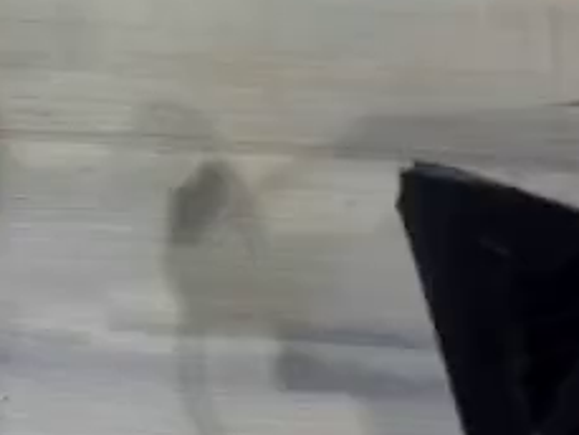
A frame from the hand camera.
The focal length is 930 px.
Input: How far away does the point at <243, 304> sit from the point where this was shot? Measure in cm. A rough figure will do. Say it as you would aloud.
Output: Forty-five centimetres.
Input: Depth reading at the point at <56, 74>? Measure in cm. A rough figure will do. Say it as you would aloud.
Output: Forty-five centimetres.
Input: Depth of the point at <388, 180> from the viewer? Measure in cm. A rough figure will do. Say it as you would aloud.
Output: Forty-five centimetres.
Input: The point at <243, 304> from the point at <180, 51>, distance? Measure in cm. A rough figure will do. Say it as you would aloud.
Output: Thirteen centimetres.
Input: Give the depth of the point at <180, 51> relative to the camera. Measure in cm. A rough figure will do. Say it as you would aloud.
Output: Forty-five centimetres.
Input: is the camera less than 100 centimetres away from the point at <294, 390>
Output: Yes.
